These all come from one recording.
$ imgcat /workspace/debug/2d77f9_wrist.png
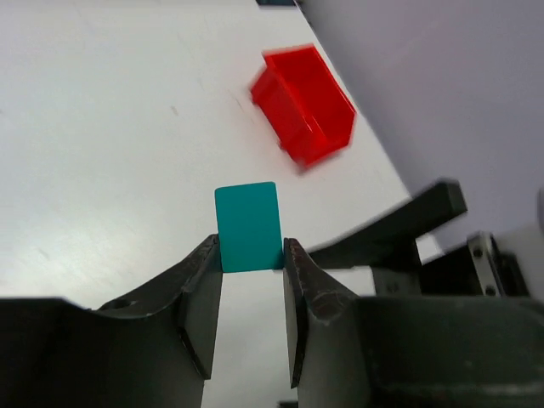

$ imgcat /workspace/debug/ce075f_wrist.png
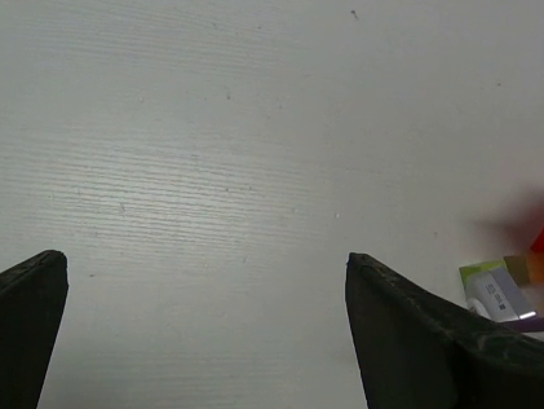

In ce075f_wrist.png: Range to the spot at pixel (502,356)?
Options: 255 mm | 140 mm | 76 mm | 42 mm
76 mm

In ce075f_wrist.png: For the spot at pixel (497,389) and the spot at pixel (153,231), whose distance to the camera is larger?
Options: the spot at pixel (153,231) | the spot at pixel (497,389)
the spot at pixel (153,231)

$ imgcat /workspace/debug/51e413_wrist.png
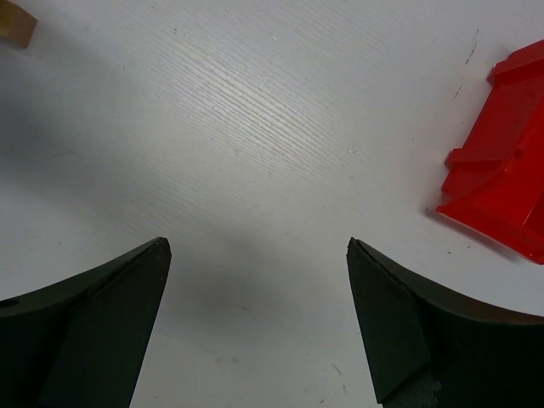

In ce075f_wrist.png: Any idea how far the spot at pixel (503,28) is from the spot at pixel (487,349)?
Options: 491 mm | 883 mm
491 mm

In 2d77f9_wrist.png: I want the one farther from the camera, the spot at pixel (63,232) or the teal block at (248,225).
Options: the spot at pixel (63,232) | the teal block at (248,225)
the spot at pixel (63,232)

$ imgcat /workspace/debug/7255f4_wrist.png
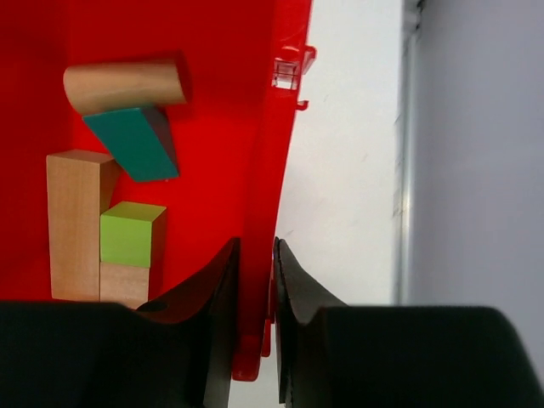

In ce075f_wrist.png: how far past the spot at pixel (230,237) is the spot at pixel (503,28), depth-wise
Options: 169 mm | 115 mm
115 mm

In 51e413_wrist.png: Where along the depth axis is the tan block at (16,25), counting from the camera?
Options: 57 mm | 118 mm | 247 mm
247 mm

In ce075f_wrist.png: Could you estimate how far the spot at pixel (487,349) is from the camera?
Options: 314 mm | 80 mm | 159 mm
80 mm

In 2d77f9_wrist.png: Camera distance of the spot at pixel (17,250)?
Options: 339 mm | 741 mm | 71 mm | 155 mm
339 mm

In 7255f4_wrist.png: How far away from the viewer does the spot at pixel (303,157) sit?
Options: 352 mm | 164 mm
352 mm

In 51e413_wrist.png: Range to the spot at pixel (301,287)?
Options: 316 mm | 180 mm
316 mm

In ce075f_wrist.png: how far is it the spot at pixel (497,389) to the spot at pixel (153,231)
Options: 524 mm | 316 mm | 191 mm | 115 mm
316 mm

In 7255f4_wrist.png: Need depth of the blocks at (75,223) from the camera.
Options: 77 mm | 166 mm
166 mm

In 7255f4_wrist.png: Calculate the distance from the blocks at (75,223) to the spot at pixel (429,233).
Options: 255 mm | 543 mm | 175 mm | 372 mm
372 mm

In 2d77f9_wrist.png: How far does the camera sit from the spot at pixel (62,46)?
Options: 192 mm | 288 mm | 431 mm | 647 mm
431 mm

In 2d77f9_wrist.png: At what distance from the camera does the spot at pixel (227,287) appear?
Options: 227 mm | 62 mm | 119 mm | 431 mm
431 mm

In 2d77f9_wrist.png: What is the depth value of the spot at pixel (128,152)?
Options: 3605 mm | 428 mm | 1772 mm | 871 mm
428 mm

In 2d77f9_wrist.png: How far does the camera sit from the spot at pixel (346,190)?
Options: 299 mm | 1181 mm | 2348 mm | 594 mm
594 mm

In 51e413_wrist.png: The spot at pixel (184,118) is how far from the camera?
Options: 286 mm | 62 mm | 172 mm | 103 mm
286 mm

